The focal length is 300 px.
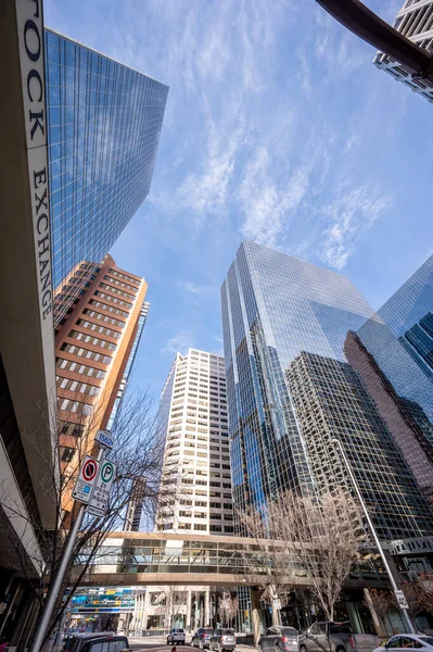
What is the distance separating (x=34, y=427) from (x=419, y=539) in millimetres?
54731

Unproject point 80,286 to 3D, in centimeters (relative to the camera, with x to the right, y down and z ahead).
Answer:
(-2380, -695, 5191)

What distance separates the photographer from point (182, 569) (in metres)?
29.2

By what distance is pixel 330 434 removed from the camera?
2525 inches

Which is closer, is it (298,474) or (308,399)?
(298,474)

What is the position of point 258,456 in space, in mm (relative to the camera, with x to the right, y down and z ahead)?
(10381, 32075, 72562)

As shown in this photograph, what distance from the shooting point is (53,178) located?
887 inches

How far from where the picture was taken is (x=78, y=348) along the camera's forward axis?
44.7m

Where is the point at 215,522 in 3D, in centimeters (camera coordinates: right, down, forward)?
(-29, 5190, 7838)

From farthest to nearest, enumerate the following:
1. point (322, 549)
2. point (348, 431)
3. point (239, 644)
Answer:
point (348, 431)
point (239, 644)
point (322, 549)

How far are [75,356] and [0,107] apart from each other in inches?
1640

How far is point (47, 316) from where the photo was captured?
32.4ft

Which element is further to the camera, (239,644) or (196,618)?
(196,618)

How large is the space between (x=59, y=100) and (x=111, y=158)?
15.3 metres

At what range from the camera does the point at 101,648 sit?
8.46 meters

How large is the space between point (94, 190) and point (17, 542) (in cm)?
3352

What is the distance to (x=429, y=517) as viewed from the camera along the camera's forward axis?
60594 mm

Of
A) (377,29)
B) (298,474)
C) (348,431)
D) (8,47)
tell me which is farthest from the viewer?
(348,431)

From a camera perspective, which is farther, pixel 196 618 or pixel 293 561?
pixel 196 618

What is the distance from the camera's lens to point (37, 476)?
563 inches

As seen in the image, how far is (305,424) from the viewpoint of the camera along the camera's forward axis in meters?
68.7

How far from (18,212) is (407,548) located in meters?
61.8

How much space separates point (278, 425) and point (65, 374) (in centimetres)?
4846
